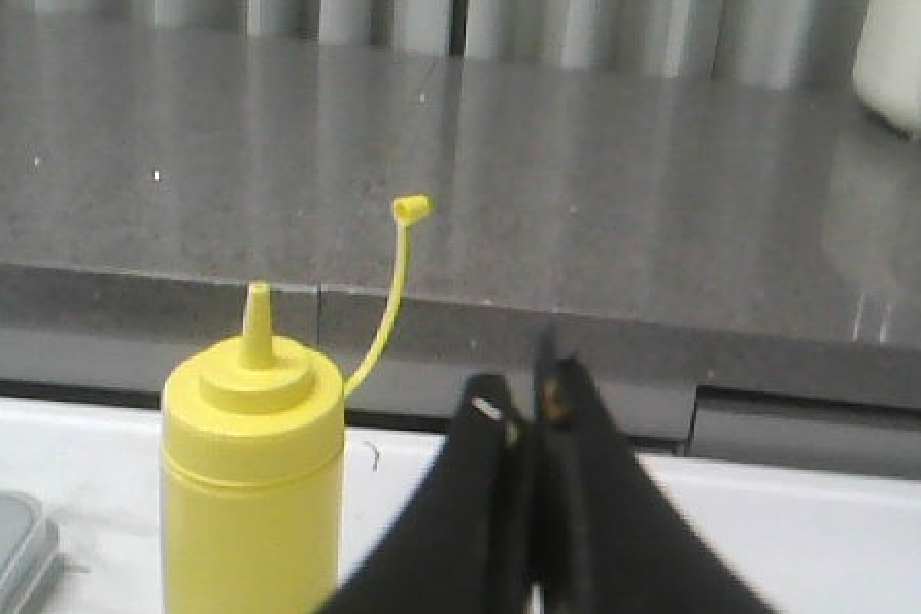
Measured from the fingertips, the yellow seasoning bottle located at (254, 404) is 24.1 centimeters away.
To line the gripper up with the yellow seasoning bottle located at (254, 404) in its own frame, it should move 8.9 centimeters left and 12.0 centimeters down.
